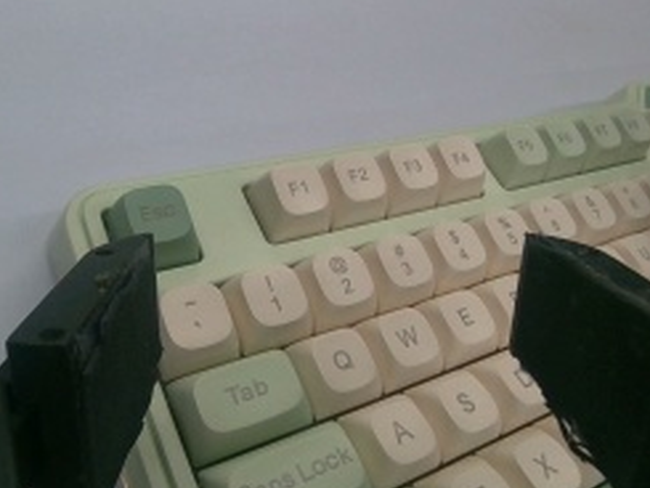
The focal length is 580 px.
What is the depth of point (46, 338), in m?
0.067
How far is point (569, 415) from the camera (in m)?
0.088
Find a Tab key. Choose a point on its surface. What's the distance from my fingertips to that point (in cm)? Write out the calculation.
Where the fingertips would meet: at (330, 275), depth ~ 11.2 cm
Tab key: at (248, 393), depth ~ 11.7 cm
Ahead = object depth - fingertip depth = 11.7 - 11.2 = 0.5 cm
Right of the fingertips ~ -1.6 cm
Down from the fingertips ~ 2.4 cm
Total distance = sqrt(ahead**2 + right**2 + down**2) = sqrt(0.5**2 + (-1.6)**2 + 2.4**2) = 2.9 cm
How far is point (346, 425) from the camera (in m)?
0.122
